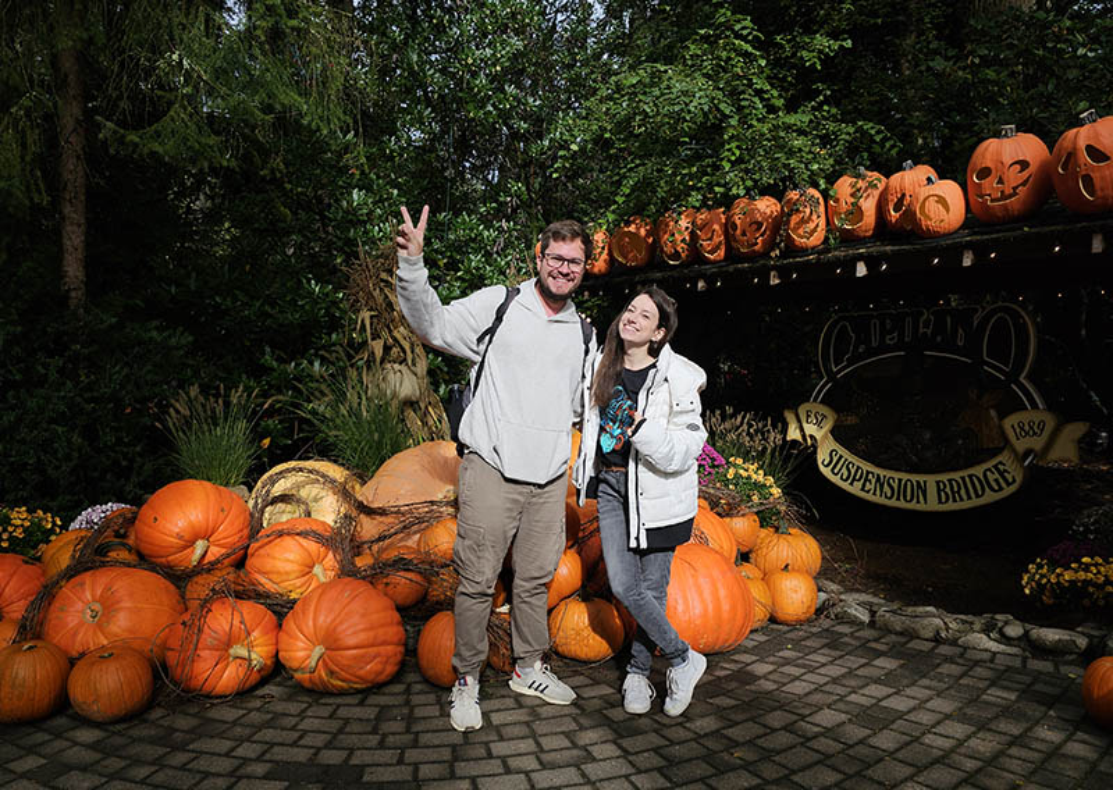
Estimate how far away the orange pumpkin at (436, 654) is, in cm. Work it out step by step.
Opposite edges: (440, 611), (441, 687)
True size ≈ 36.3 cm
Apparent size = √((441 − 440)² + (687 − 611)²) = 76 px
Focal length ≈ 650 px
Distance from the camera = focal length × true size ÷ apparent size = 650 × 36.3 ÷ 76 = 310.5 cm
